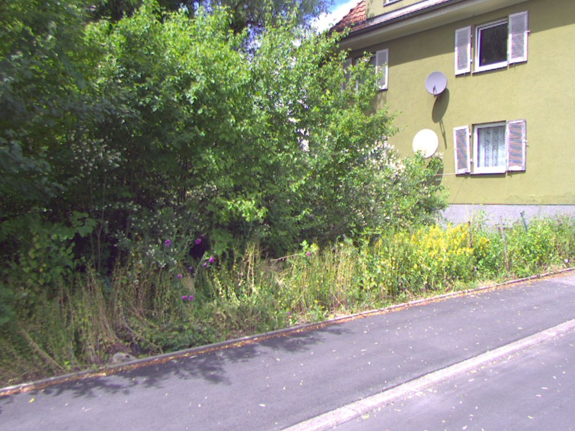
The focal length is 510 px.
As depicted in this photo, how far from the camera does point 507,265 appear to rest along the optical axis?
992 cm

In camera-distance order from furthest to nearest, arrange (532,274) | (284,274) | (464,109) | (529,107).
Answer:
(464,109), (529,107), (532,274), (284,274)

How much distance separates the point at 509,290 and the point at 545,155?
5.99 meters

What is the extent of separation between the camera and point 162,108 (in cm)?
565

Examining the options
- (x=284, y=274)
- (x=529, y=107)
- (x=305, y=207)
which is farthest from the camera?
(x=529, y=107)

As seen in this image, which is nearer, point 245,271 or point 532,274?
point 245,271

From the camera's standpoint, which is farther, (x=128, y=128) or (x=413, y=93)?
(x=413, y=93)

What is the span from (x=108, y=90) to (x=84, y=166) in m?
1.00

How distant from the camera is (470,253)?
29.0 feet

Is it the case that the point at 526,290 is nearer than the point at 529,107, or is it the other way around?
the point at 526,290

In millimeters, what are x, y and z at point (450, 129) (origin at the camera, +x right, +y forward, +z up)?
(4717, 14870, 2433)

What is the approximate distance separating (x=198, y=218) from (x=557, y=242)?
27.2 ft

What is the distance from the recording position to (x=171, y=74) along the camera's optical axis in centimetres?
574

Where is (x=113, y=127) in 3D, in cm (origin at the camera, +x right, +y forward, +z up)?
(-200, 573, 98)

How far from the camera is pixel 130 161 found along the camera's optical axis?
6900 millimetres

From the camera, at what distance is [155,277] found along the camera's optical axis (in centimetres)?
619

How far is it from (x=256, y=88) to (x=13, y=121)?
331 cm

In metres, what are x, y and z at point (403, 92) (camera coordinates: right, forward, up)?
(3.65, 16.05, 3.76)

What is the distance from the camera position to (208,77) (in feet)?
19.1

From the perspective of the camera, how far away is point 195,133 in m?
6.12

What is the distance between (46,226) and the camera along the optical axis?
5.35 metres

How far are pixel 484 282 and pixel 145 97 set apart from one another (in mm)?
6327

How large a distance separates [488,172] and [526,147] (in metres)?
1.18
